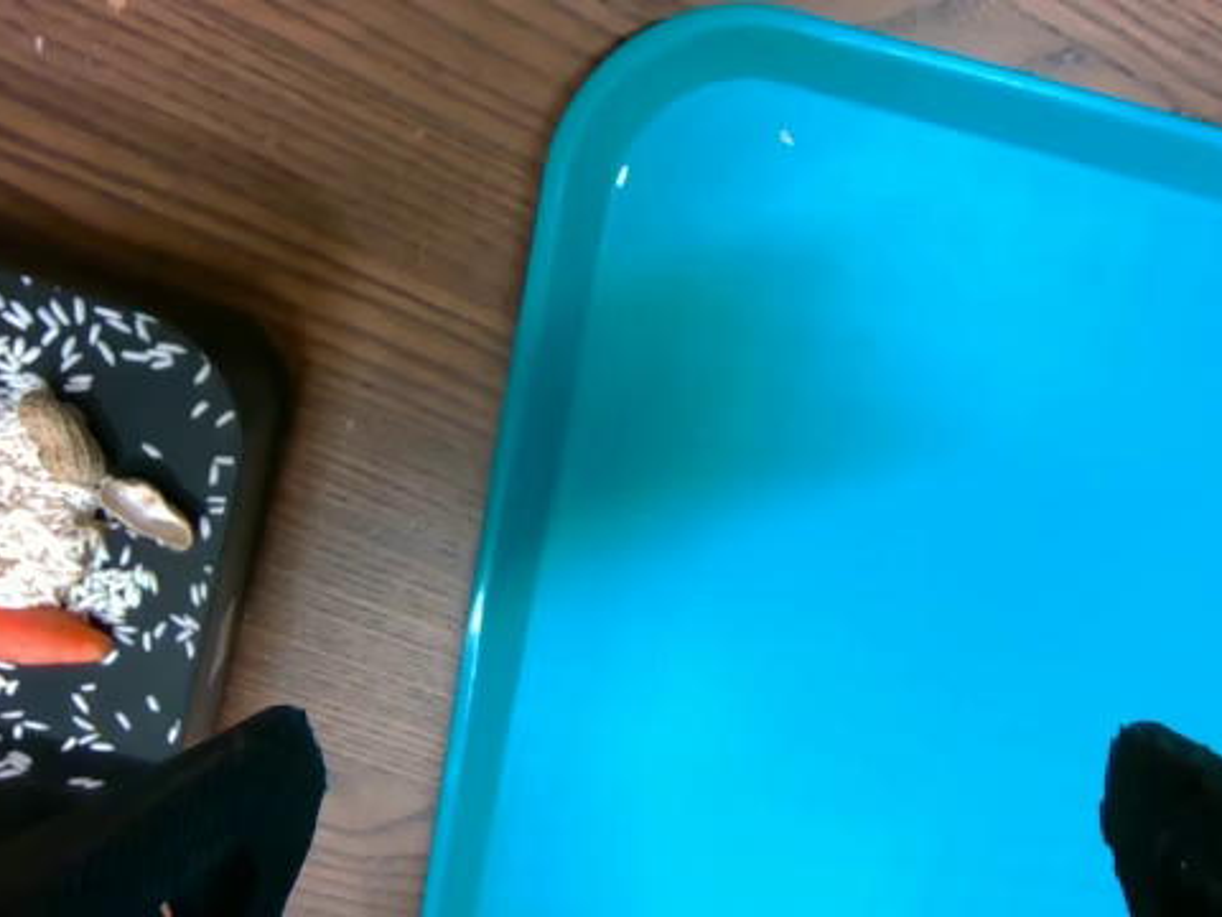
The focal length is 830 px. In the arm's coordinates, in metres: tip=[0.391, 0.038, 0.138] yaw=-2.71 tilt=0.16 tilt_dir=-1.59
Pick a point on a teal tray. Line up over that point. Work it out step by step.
Teal tray: at (1014, 441)
Going straight down, the gripper lands at: (679, 421)
Gap right in the image ≈ 0.097 m
Gap up in the image ≈ -0.007 m
Image right, in the arm's axes = (cos(yaw), sin(yaw)) = (cos(-2.71), sin(-2.71)) = (-0.908, -0.418)
Image up, in the arm's axes = (-sin(yaw), cos(yaw)) = (0.418, -0.908)
Move = gap right × image right + gap up × image up = 0.097 × (-0.908, -0.418) + (-0.007) × (0.418, -0.908) = (-0.091, -0.034) m
Goal = tip + move = (0.391, 0.038) + (-0.091, -0.034) = (0.300, 0.004) m
Length of the move = √((-0.091)² + (-0.034)²) = 0.097 m
Lined up already (within 0.02 m)? 0.097 ≥ 0.02, so no
